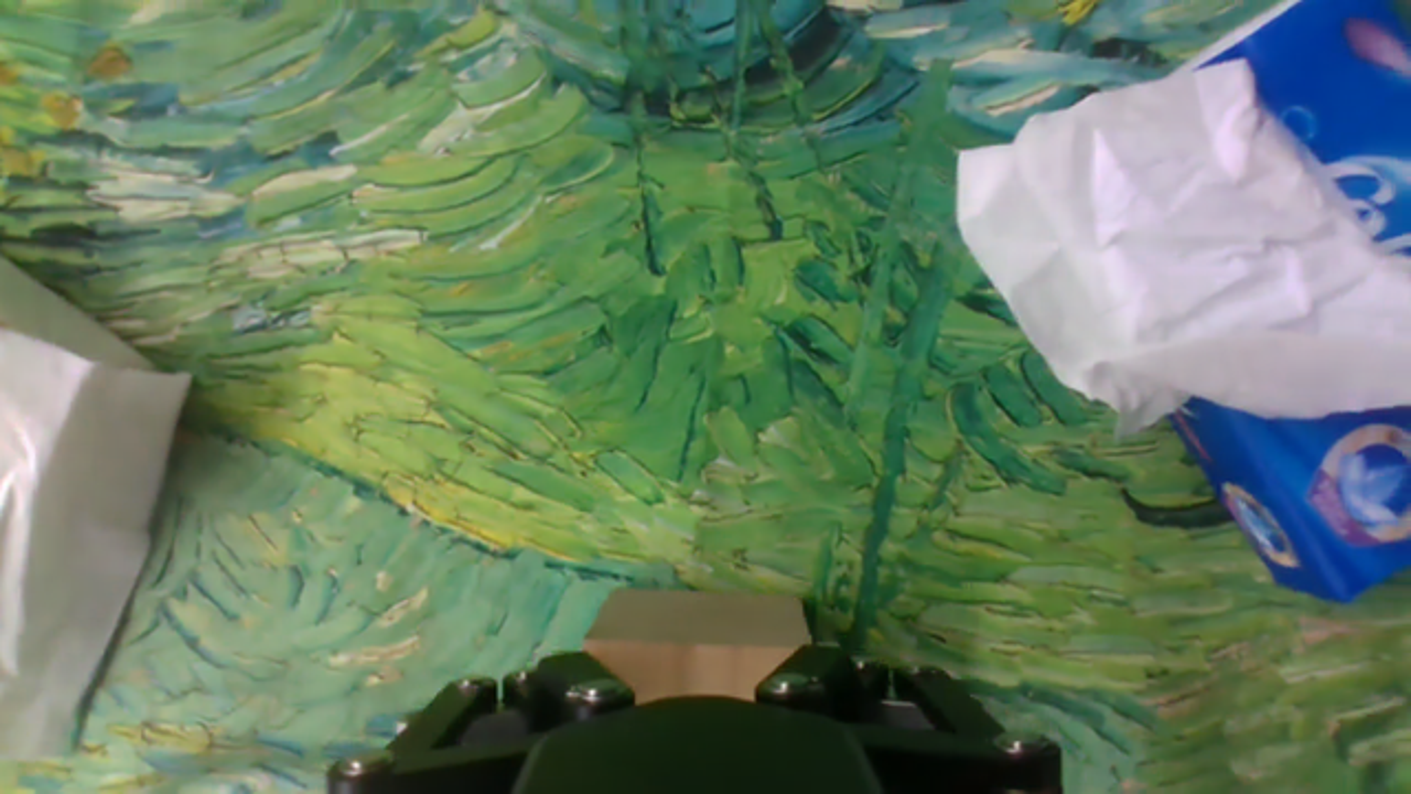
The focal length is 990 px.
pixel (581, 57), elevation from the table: 0.0 inches.
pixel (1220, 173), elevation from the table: 2.0 inches.
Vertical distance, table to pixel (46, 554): 1.4 inches.
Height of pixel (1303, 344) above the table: 2.2 inches.
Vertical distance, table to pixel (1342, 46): 1.8 inches.
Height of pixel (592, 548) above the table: 0.0 inches.
